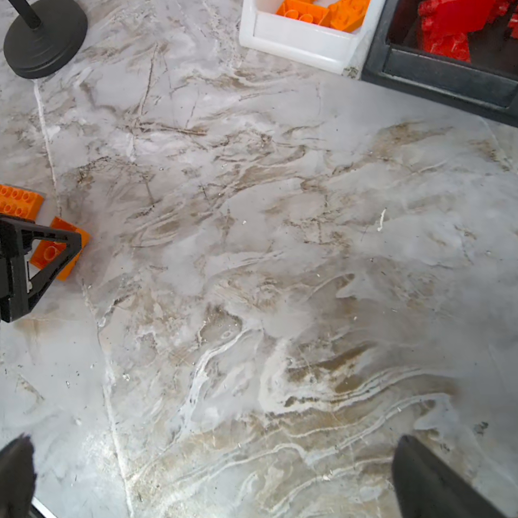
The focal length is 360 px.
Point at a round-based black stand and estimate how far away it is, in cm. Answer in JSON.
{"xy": [39, 51], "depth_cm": 44.4}
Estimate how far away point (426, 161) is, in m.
0.294
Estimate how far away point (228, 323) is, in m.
0.296
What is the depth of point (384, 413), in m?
0.248
